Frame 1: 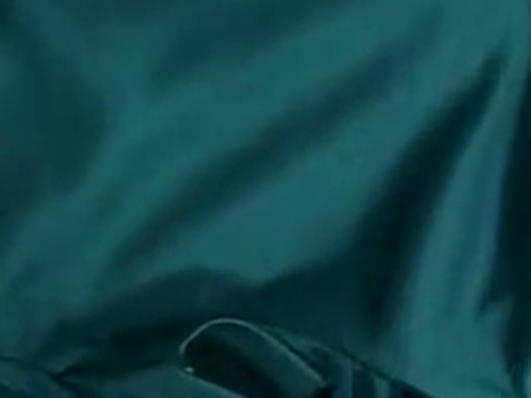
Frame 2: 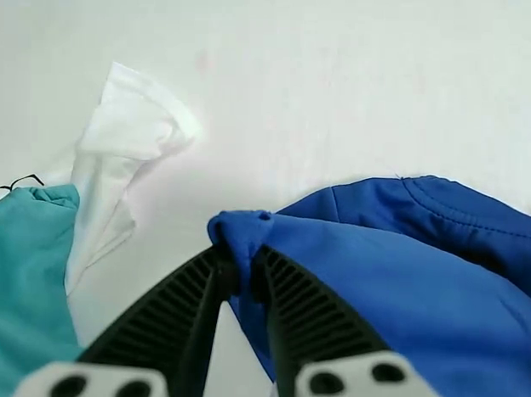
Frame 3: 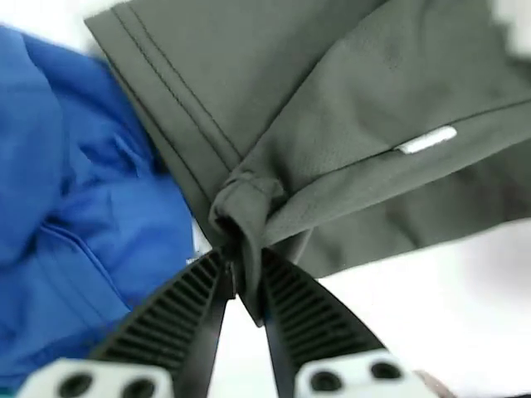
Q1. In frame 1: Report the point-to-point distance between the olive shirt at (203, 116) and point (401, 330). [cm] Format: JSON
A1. {"value_cm": 6.8}

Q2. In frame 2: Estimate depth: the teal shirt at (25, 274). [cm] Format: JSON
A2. {"value_cm": 28.1}

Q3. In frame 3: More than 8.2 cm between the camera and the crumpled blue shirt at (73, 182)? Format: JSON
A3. {"value": true}

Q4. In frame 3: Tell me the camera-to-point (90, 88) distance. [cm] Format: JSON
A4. {"value_cm": 16.8}

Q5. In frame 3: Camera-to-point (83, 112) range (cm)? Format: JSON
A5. {"value_cm": 17.3}

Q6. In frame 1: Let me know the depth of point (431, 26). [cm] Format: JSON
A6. {"value_cm": 20.3}

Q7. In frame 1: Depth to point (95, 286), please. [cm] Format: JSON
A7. {"value_cm": 23.1}

